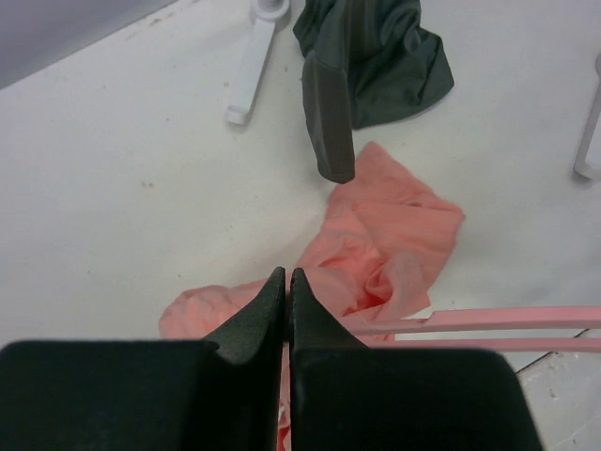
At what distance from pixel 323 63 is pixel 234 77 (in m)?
0.272

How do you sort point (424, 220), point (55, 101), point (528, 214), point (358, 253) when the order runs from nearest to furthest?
point (358, 253), point (424, 220), point (528, 214), point (55, 101)

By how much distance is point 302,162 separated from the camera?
51.2 centimetres

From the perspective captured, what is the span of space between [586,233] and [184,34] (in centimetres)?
63.9

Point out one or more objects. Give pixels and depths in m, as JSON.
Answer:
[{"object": "t-shirt", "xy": [394, 235], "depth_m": 0.454}]

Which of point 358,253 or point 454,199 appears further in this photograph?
point 454,199

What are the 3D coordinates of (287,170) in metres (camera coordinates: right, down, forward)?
(-0.026, -0.080, 0.511)

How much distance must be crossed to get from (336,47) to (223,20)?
0.341 meters

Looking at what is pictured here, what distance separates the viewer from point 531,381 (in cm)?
45.9

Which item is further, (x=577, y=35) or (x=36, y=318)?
(x=577, y=35)

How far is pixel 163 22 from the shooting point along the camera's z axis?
0.548 m

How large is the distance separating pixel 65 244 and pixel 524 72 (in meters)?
0.697

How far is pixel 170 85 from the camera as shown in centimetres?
53.2

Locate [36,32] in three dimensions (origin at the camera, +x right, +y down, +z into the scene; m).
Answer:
(-0.392, -0.284, 0.526)

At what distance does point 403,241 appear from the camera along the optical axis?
0.455 metres

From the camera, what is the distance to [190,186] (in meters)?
0.509

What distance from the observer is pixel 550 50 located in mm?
532

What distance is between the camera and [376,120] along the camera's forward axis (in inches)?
20.33
